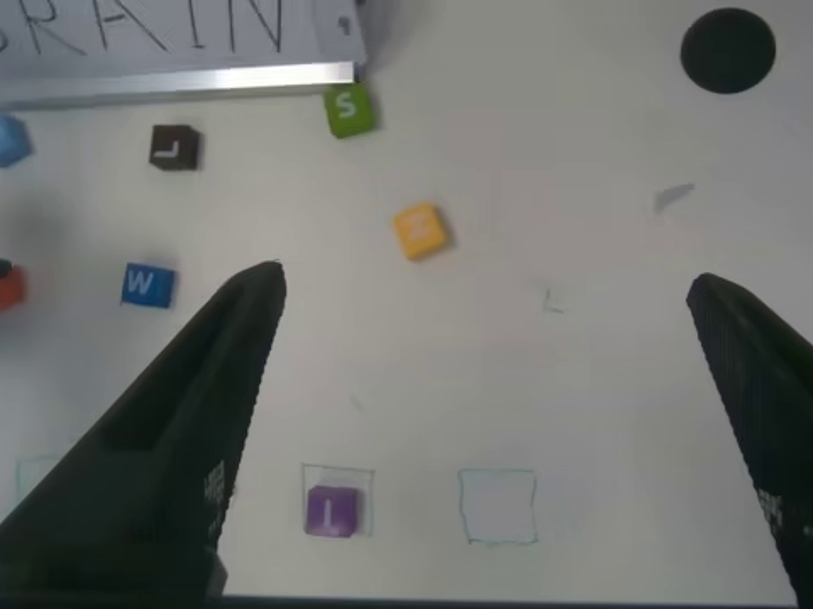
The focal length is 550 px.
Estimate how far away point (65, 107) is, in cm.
43.1
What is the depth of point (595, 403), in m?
0.357
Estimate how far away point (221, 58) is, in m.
0.389
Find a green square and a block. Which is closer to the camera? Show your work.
Green square: pixel (348, 100), depth ≈ 37.9 cm
Block: pixel (0, 134), depth ≈ 42.1 cm
Comparison: 37.9 < 42.1
Closer to the camera: green square
